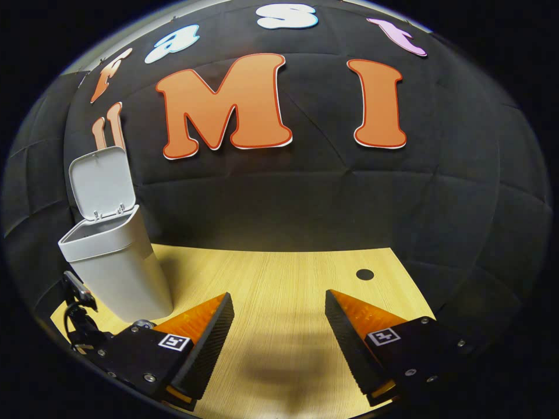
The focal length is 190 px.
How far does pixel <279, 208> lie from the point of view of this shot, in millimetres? 541 mm.
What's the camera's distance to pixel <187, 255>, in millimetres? 618 mm.
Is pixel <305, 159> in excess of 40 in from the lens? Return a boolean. False
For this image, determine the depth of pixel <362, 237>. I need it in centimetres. 56.8 cm.
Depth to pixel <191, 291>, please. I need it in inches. 17.6 in.
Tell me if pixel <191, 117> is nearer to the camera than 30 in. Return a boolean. True
